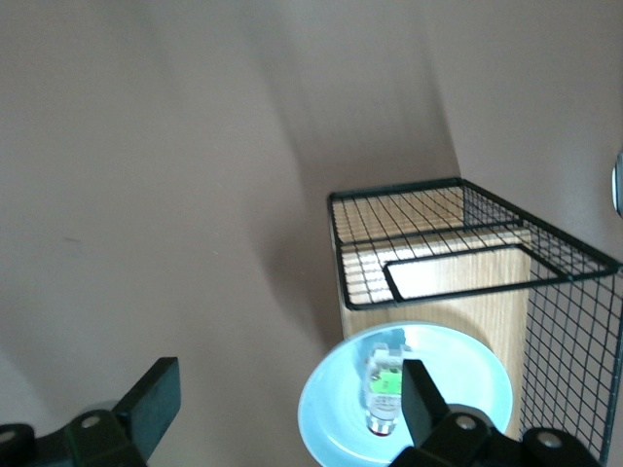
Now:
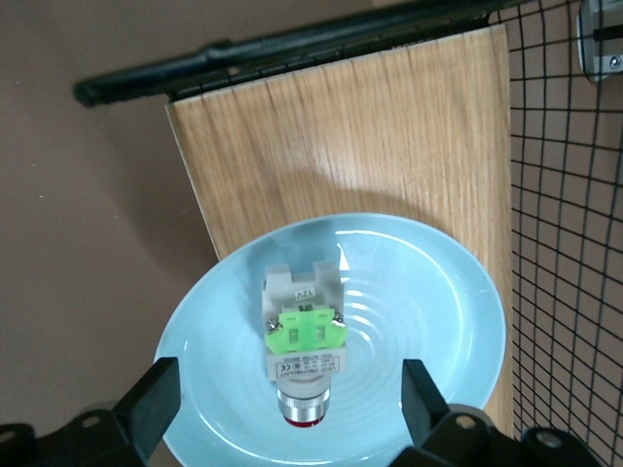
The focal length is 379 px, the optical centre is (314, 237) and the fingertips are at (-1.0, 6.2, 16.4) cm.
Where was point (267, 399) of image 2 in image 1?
[357, 416]
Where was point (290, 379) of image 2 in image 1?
[378, 408]
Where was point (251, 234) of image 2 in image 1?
[367, 325]
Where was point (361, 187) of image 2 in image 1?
[433, 304]
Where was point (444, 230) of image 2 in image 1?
[480, 335]
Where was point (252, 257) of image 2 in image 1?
[366, 337]
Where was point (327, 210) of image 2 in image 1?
[412, 316]
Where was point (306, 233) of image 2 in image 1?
[398, 328]
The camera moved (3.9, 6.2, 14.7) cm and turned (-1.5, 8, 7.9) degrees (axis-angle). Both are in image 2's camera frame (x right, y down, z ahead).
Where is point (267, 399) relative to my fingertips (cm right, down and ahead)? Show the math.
Match in image 1: (357, 416)
Lens distortion: small
Corrected for the turn = (357, 416) rotated by (1.5, -8, -7.9) degrees = (327, 398)
Shift in x = 327 - 267 = 60 px
Pixels from centre = 327 - 314 = 13 px
Depth = (focal length × move right - pixels from centre × move ahead) / shift = (379 × 3.9 - 13 × 14.7) / 60 = (1478.1 - 191.1) / 60 = 1287 / 60 = 21.4 cm
Right of the camera = (x - centre x) × depth / focal length = (267 - 314) × 21.4 / 379 = -2.7 cm
Down from the camera = (y - centre y) × depth / focal length = (399 - 237) × 21.4 / 379 = 9.1 cm
Offset = (right, down, depth) - fingertips = (-2.7, 9.1, 21.4) - (-1.0, 6.2, 16.4) = (-1.7, 2.9, 5.0) cm
Is that point where the fingertips would close? no
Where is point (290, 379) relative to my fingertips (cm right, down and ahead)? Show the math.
Match in image 1: (378, 408)
Lens distortion: small
Corrected for the turn = (378, 408) rotated by (1.5, -8, -7.9) degrees = (346, 387)
Shift in x = 346 - 290 = 56 px
Pixels from centre = 346 - 314 = 32 px
Depth = (focal length × move right - pixels from centre × move ahead) / shift = (379 × 3.9 - 32 × 14.7) / 56 = (1478.1 - 470.4) / 56 = 1007.7 / 56 = 18.0 cm
Right of the camera = (x - centre x) × depth / focal length = (290 - 314) × 18.0 / 379 = -1.1 cm
Down from the camera = (y - centre y) × depth / focal length = (379 - 237) × 18.0 / 379 = 6.7 cm
Offset = (right, down, depth) - fingertips = (-1.1, 6.7, 18.0) - (-1.0, 6.2, 16.4) = (-0.1, 0.5, 1.6) cm
Is that point where the fingertips would close? no
